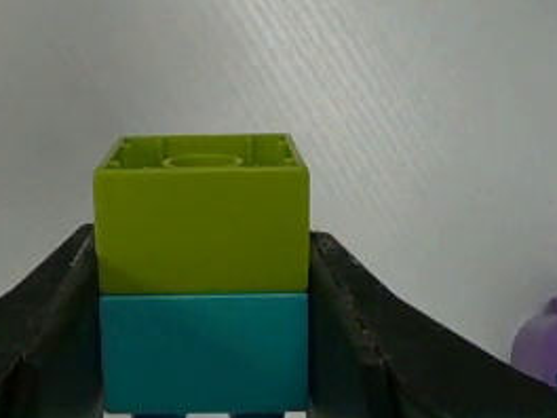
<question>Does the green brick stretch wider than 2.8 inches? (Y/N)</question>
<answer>N</answer>
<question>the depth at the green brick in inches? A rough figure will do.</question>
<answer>5 inches</answer>
